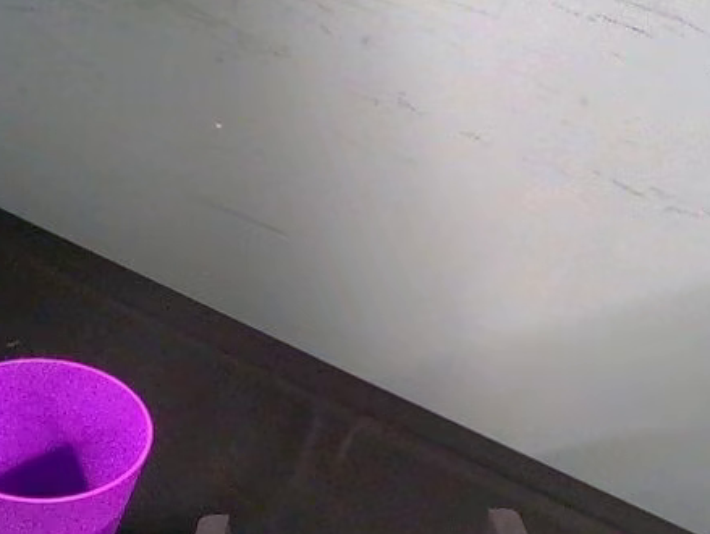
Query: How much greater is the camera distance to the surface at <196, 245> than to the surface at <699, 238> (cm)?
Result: 15.1
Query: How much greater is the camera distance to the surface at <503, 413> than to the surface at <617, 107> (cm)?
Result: 13.5
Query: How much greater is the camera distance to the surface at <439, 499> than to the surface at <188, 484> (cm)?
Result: 4.7
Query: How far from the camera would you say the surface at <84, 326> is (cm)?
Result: 37.8
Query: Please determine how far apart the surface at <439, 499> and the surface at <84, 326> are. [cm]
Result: 23.3
